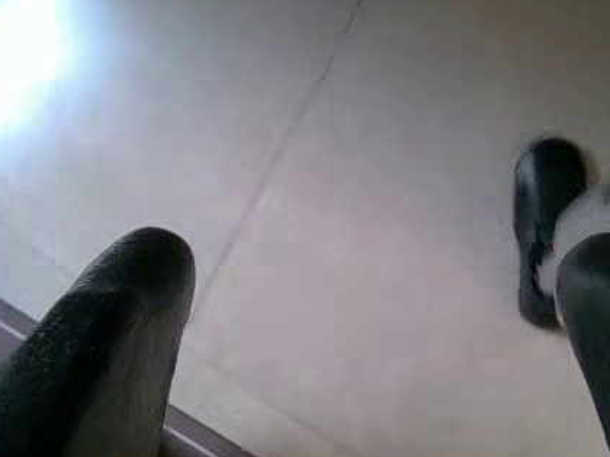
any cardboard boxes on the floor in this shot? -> No, none visible
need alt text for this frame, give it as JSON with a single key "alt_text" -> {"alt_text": "Wrist camera view of a pale floor with thin seam lines, dark gripper fingers at the edges and a bright glare in the top left corner"}
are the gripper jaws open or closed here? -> Open
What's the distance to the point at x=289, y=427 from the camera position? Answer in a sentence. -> Measured from the camera, the point at x=289, y=427 is 69.1 centimeters away.
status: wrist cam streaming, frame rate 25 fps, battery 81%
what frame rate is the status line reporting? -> The reported frame rate is 25 fps.
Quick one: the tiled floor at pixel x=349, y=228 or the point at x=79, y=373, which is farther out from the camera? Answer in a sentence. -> Checking the point at x=79, y=373 against the tiled floor at pixel x=349, y=228, the farther from the camera turns out to be the tiled floor at pixel x=349, y=228.
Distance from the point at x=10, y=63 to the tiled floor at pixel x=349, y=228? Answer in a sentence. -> The vector from the tiled floor at pixel x=349, y=228 to the point at x=10, y=63 has a length of 45.4 centimeters.
